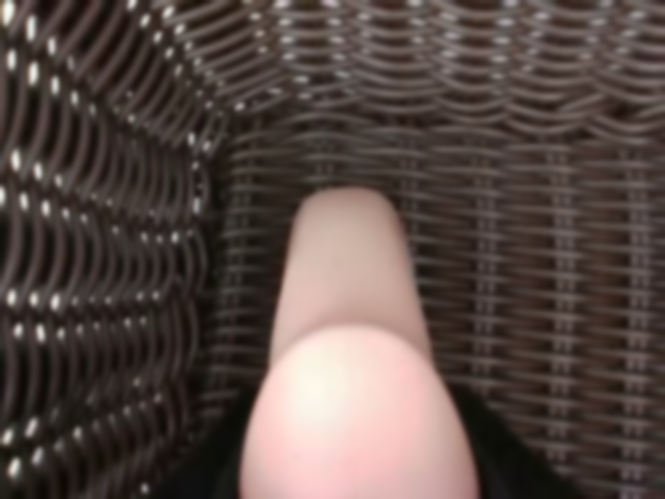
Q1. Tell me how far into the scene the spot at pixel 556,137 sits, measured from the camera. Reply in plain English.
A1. Along the camera's viewing axis, the spot at pixel 556,137 is 0.179 m out.

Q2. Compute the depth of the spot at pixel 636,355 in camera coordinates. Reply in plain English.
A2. Looking through the camera, the spot at pixel 636,355 is about 0.176 m away.

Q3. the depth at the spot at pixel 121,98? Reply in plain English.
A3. The spot at pixel 121,98 lies at roughly 0.143 m from the camera.

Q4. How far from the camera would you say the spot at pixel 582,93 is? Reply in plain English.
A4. Measured from the camera, the spot at pixel 582,93 is 0.170 m away.

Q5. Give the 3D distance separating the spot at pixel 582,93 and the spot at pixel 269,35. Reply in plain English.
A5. Taking depth into account, the spot at pixel 582,93 and the spot at pixel 269,35 are 0.084 m apart.

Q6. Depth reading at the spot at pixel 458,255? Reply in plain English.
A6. The distance between the lens and the spot at pixel 458,255 is 0.179 m.

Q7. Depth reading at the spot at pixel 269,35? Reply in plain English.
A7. The camera is separated from the spot at pixel 269,35 by 0.159 m.

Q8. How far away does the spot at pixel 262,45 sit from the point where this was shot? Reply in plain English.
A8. From the viewpoint of this photo, the spot at pixel 262,45 is 0.161 m away.

